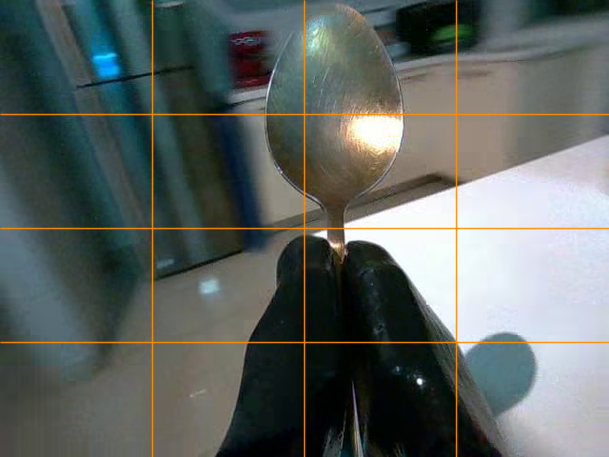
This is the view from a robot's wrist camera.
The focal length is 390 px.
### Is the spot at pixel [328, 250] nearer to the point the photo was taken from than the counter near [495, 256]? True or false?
true

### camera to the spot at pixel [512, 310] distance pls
Maybe 25.8 cm.

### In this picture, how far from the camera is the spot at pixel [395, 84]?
Close to 11.5 cm.

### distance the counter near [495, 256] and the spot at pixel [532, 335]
Roughly 9.6 cm.

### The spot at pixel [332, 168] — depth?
It's 11.1 cm away.

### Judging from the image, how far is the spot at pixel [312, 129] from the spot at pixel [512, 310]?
Around 21.8 cm, point to point.

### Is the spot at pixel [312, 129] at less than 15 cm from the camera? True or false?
true

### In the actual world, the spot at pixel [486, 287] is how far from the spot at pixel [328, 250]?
It's about 23.4 cm.

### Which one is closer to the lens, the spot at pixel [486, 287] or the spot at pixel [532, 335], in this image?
That would be the spot at pixel [532, 335].

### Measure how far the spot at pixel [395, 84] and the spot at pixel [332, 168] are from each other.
I get 3.2 cm.

